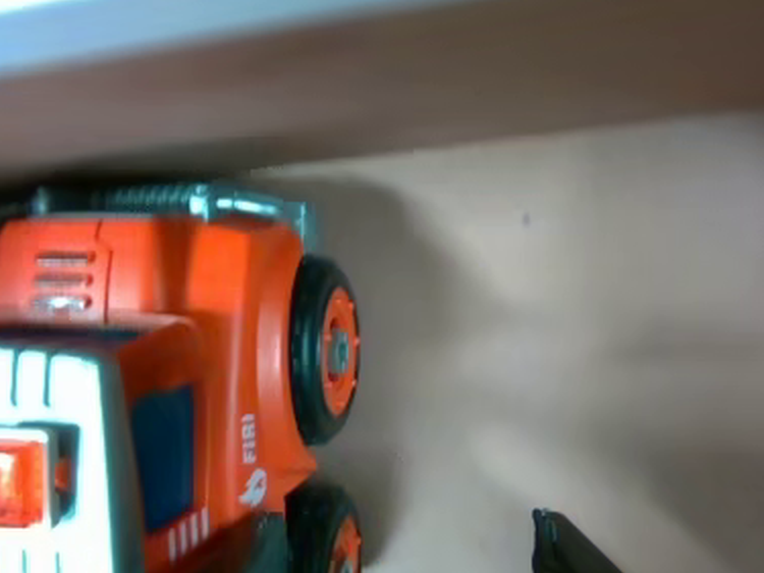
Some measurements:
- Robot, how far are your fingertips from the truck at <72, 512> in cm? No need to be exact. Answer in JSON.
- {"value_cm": 4}
